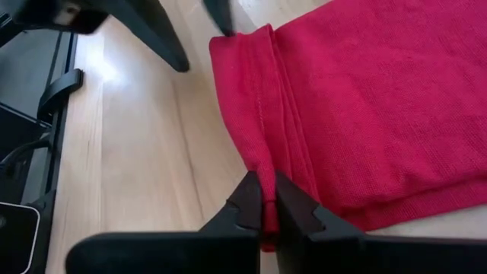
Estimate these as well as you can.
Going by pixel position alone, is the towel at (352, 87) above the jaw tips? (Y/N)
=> Y
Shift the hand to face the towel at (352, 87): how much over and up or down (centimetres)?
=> Right 4.1 centimetres, up 3.7 centimetres
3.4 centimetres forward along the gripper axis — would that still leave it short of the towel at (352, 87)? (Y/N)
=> N
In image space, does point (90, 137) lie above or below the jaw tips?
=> Above
